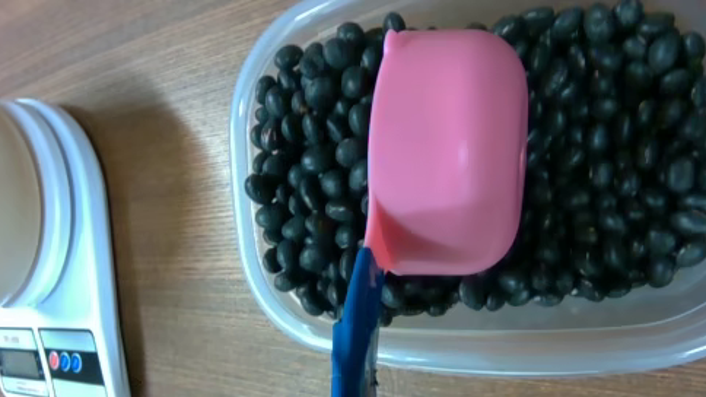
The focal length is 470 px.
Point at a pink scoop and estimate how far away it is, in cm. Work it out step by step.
Pixel: (447, 143)
Edges: (440, 273), (453, 31)
Size in the image = √((453 − 440)² + (273 − 31)²) = 242 px
Actual size ≈ 6.3 cm
Distance = focal length × actual size ÷ size in the image = 470 × 6.3 ÷ 242 = 12.2 cm
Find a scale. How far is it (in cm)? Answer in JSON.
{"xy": [51, 329], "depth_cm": 32.5}
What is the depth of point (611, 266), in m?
0.148
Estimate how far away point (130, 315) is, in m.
0.318
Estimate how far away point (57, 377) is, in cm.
33.4
